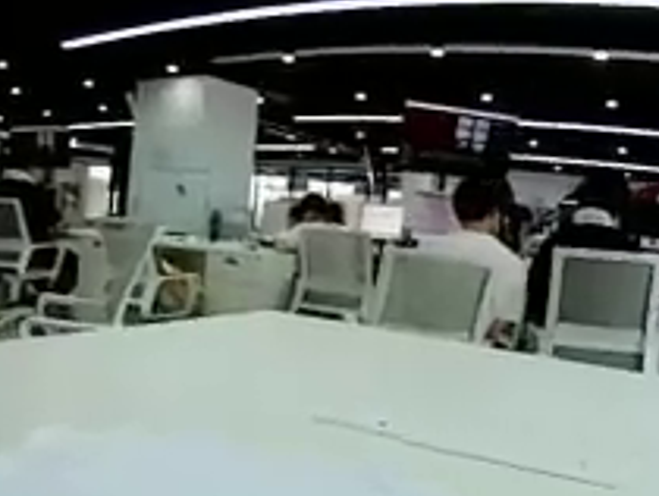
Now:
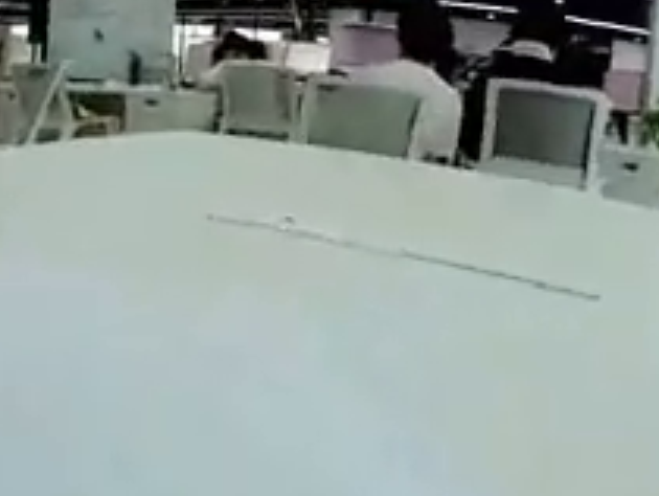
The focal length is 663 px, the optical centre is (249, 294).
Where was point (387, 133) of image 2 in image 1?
[458, 304]
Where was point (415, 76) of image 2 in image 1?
[484, 248]
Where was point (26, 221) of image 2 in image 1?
[174, 416]
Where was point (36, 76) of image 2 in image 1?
[121, 228]
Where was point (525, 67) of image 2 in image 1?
[588, 236]
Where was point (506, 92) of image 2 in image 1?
[570, 261]
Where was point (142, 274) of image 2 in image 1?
[281, 474]
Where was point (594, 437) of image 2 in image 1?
out of view
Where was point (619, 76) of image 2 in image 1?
out of view
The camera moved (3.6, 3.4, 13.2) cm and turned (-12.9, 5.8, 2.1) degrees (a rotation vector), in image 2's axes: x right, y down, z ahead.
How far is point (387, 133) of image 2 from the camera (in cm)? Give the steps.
In image 1: (458, 304)
Lens distortion: too large to triangulate
Depth by eye ~ 225.6 cm
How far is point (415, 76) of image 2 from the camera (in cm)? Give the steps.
In image 1: (484, 248)
Lens distortion: too large to triangulate
Depth by eye ~ 228.8 cm
